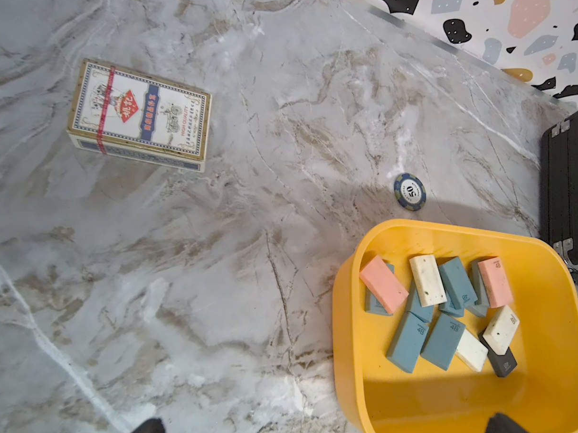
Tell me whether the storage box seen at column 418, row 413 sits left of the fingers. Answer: no
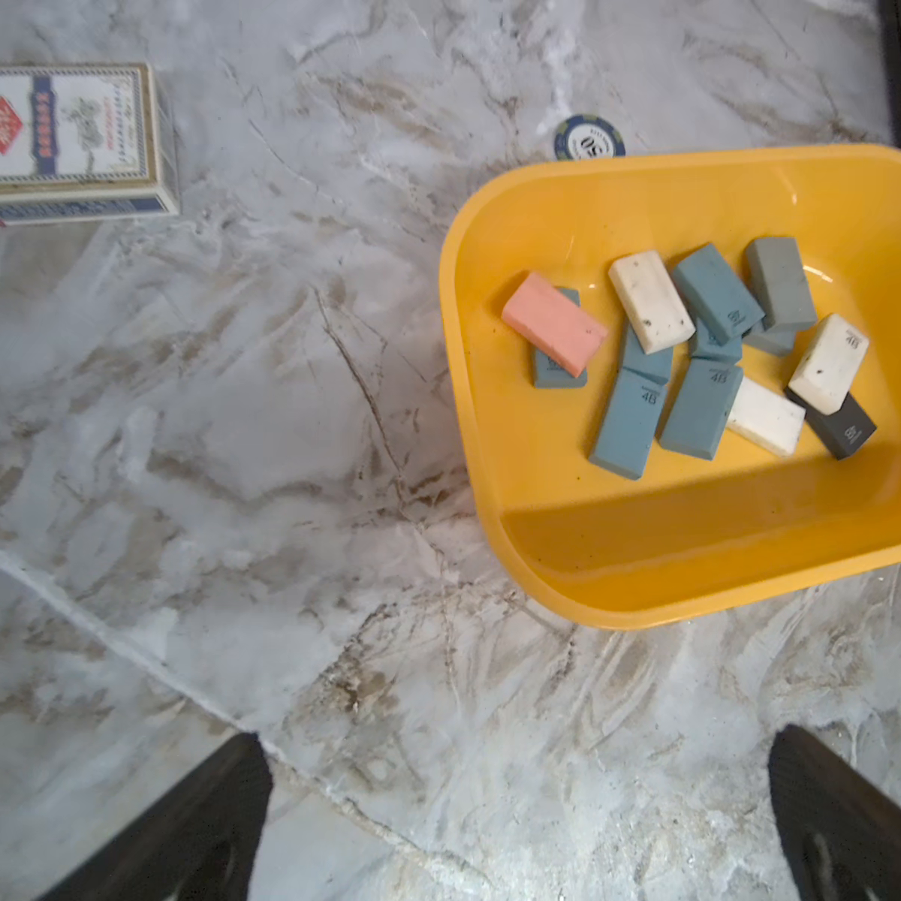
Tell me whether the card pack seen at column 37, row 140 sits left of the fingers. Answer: yes
